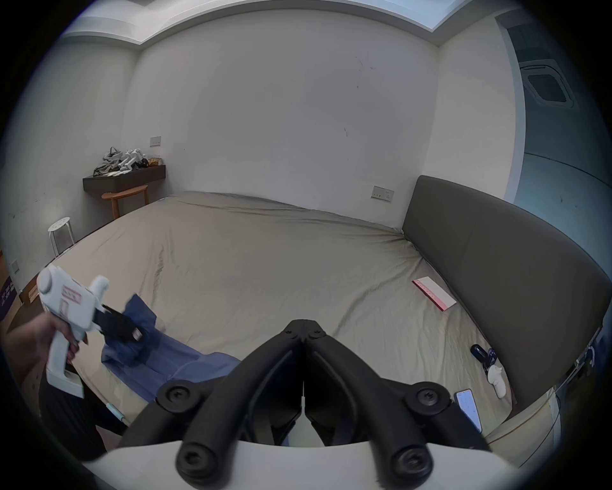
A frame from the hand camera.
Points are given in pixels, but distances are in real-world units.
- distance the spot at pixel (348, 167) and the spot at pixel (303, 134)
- 0.425 m
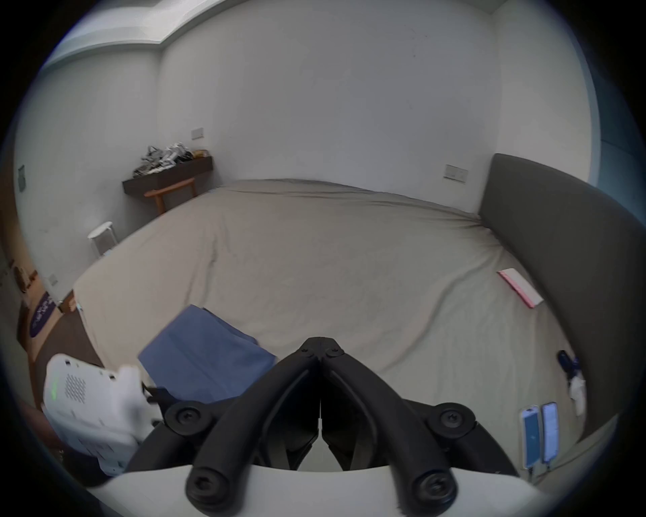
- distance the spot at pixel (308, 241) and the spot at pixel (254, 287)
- 0.269 m
